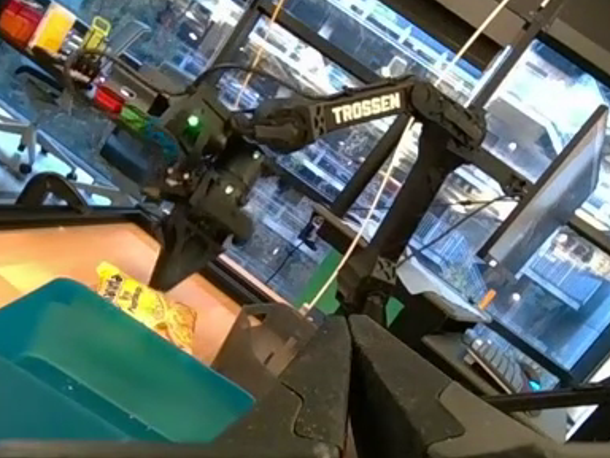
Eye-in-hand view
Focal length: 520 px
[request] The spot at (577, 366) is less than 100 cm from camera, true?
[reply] no
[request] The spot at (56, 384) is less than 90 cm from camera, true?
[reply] yes
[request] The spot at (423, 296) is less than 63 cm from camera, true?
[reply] no
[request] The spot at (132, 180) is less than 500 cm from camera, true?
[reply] yes
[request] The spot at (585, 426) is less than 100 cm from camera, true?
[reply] yes
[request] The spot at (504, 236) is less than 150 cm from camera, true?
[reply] yes
